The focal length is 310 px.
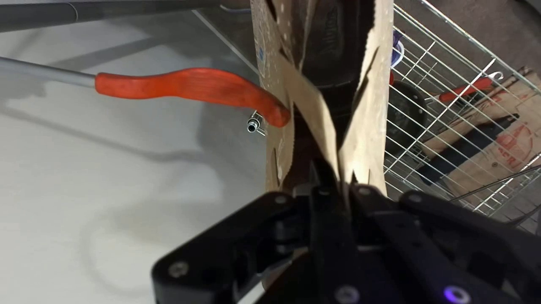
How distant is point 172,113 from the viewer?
2.444 ft

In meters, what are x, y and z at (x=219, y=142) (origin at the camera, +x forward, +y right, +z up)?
(0.810, -0.139, 0.026)

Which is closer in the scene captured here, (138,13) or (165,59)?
(138,13)

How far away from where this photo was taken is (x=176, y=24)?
1.20 m

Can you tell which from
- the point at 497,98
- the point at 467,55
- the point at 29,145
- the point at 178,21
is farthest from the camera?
the point at 467,55

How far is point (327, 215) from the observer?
110 millimetres

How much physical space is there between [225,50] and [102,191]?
112.0cm

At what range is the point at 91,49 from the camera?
68.6cm

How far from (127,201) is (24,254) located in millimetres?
154

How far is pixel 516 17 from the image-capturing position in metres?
1.45

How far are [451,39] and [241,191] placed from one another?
137.6 centimetres

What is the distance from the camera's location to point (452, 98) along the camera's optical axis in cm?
90.1

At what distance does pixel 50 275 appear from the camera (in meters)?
0.34

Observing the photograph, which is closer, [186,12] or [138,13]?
[138,13]

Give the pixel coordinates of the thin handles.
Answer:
(317, 112)

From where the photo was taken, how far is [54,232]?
0.38 metres

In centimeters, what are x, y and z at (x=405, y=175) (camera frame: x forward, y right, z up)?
(105.9, 45.6, -7.6)

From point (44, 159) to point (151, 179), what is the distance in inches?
6.32

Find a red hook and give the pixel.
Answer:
(189, 86)
